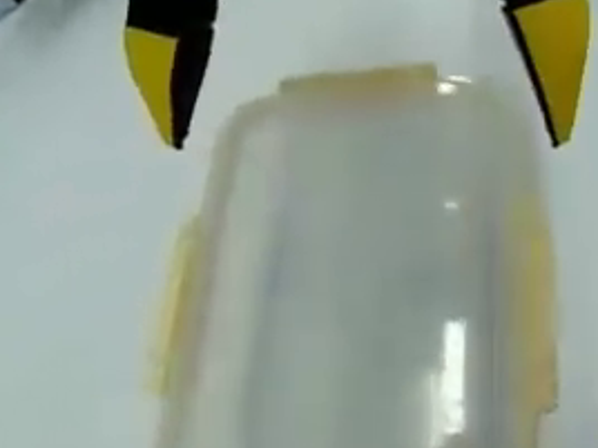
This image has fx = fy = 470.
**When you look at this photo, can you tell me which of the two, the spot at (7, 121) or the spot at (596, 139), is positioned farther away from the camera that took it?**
the spot at (7, 121)

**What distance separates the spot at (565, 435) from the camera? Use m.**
0.150 m

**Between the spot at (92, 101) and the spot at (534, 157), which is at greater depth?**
the spot at (92, 101)

